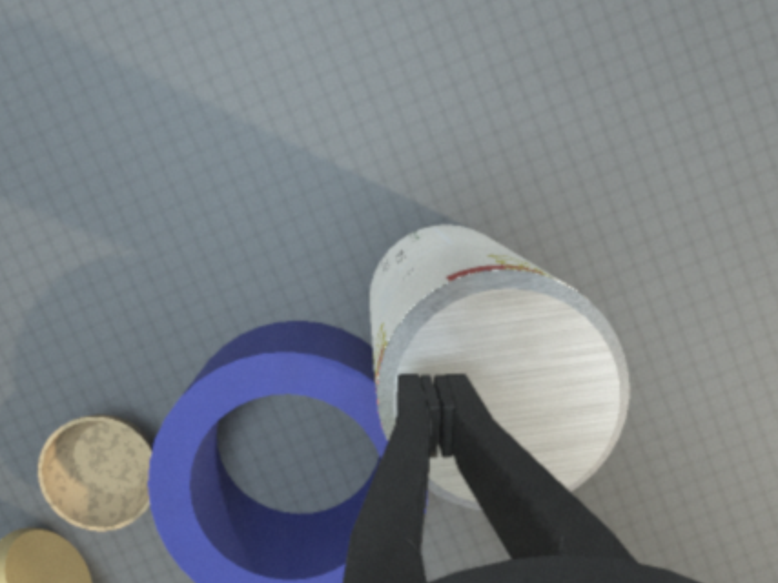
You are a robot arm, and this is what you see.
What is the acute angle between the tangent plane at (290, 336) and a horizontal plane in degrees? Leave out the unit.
90
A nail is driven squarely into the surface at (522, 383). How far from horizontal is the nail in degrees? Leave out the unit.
90
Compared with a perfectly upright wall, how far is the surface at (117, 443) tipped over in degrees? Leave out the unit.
90
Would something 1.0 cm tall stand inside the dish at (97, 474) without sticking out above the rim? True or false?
true
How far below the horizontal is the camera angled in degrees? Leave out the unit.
78
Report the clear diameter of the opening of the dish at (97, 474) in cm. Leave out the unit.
4.9
